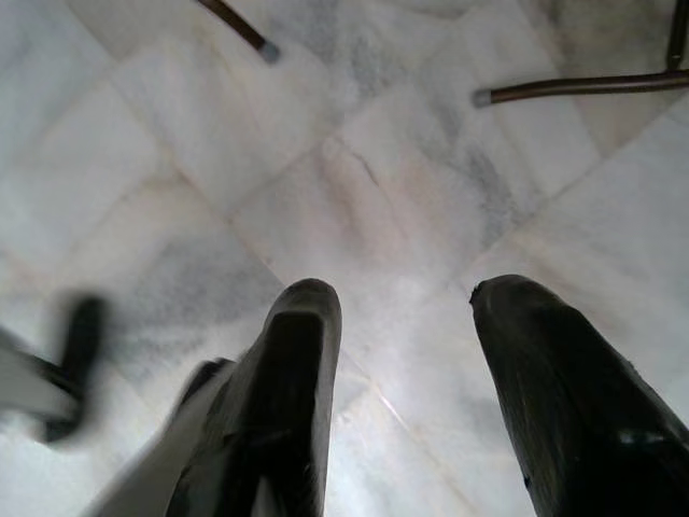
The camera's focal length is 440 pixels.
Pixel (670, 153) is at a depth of 30.3 inches.
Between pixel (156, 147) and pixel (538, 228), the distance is 23.9 inches.
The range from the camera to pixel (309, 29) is 26.5 inches.
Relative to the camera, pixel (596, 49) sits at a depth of 30.0 inches.
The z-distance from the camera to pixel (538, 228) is 27.2 inches.
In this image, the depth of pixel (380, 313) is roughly 26.2 inches.
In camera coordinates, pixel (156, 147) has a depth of 25.8 inches.
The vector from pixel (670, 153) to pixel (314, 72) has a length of 25.2 inches.
